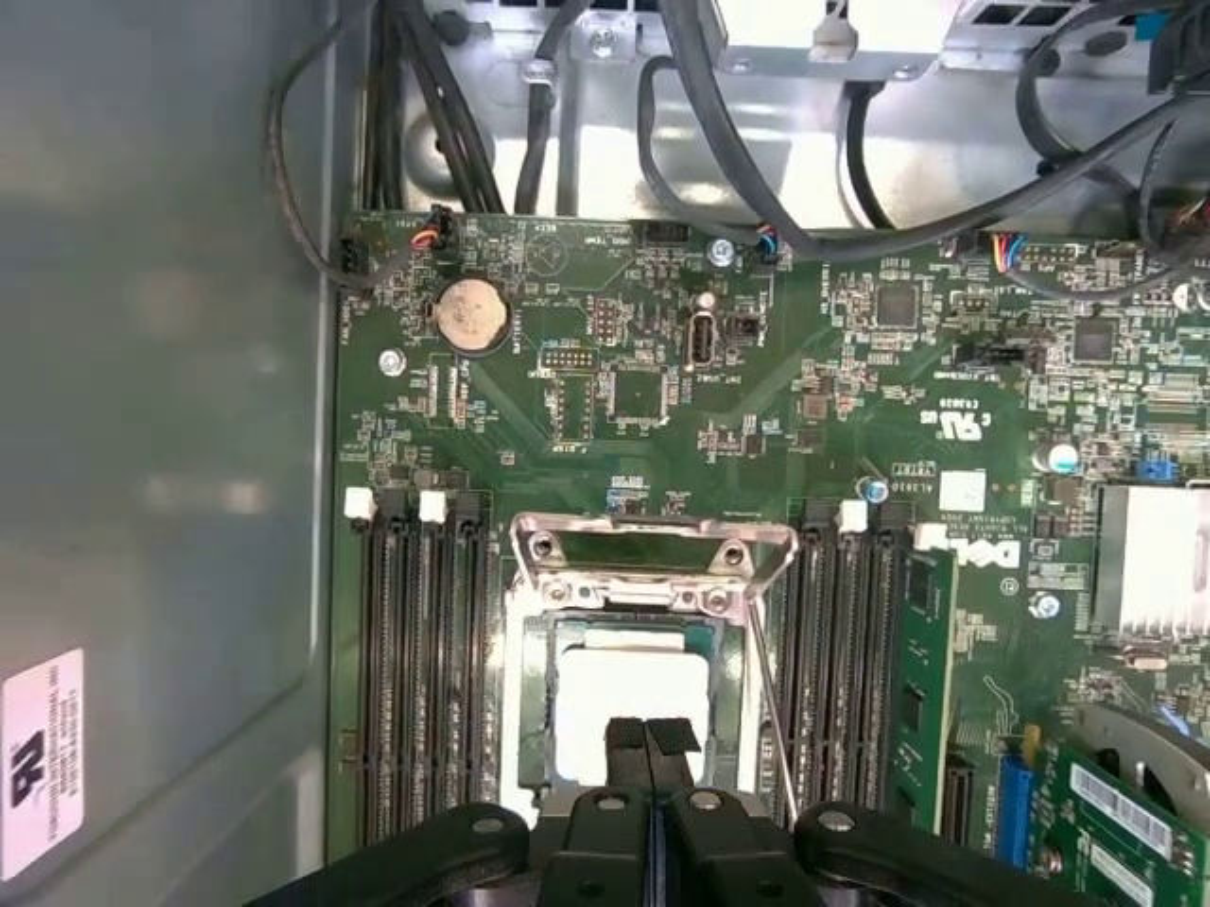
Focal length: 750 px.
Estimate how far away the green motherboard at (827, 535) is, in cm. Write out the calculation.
True size ≈ 22.7 cm
Edge pixels: (333, 535), (1099, 535)
Apparent size = 1099 - 333 = 766 px
Depth = focal length * true size / apparent size = 750 * 22.7 / 766 = 22.2 cm
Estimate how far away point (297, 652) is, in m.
0.21
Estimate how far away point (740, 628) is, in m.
0.22
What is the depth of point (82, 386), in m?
0.12
